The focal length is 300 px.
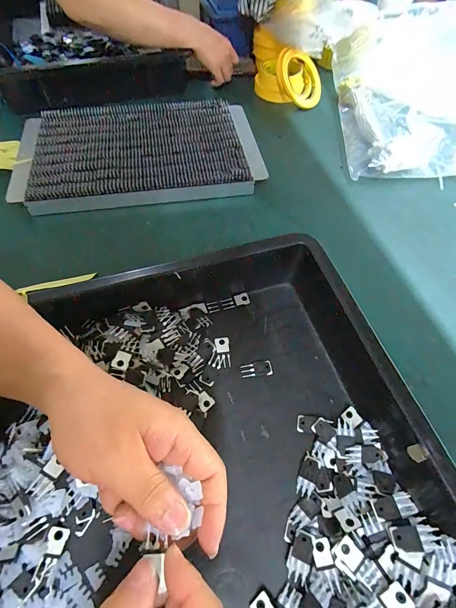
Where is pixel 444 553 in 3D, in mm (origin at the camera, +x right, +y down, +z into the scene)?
(156, 180, 220)

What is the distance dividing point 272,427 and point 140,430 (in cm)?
16.5

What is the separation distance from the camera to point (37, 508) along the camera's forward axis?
241mm

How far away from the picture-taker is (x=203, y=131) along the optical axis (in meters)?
0.53

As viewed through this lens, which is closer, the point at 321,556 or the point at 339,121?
the point at 321,556

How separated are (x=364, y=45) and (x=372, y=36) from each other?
0.91 inches

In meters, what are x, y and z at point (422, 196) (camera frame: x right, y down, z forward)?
(0.330, -0.182, 0.517)

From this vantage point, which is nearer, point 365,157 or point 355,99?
point 365,157

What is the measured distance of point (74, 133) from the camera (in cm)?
50.2

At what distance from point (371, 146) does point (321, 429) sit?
19.16 inches

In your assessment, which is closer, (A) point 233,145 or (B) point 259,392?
(B) point 259,392

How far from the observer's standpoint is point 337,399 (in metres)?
0.32

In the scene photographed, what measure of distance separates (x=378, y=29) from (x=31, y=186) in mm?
796

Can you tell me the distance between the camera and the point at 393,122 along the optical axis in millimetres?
522

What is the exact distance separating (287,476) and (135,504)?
16.0 centimetres

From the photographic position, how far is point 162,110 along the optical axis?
547 millimetres

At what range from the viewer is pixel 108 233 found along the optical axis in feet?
1.63

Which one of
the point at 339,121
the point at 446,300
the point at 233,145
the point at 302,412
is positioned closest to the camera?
the point at 302,412

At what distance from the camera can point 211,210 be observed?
49.7 centimetres

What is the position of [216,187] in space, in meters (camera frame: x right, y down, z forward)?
(-0.018, -0.179, 0.467)

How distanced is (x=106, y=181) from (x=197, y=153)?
5.96 inches

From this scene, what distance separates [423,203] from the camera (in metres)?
0.51

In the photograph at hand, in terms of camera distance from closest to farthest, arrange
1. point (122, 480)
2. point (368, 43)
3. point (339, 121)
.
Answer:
point (122, 480) < point (339, 121) < point (368, 43)
